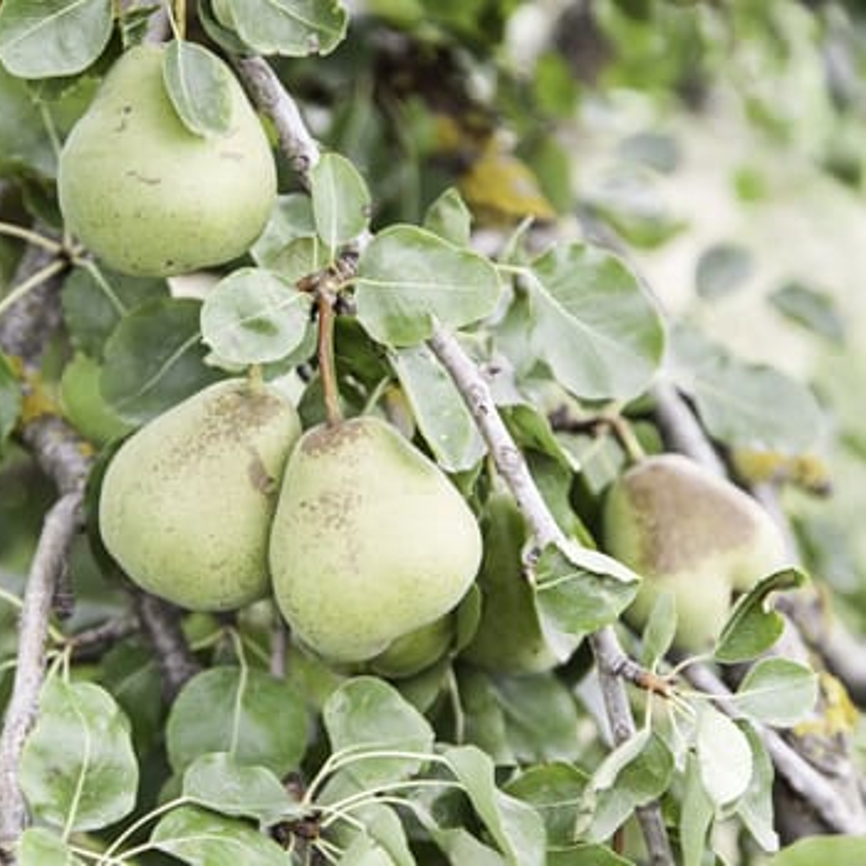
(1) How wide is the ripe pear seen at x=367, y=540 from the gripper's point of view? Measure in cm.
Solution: ~7.0cm
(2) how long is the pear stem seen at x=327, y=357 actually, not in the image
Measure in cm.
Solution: ~4.0cm
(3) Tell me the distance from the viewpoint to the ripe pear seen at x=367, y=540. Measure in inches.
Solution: ~31.1in
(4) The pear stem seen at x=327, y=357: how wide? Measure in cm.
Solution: ~0.4cm
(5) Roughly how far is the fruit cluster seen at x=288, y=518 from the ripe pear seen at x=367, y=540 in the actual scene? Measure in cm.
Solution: ~2.6cm
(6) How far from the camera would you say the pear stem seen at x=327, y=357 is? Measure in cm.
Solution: ~80.1cm
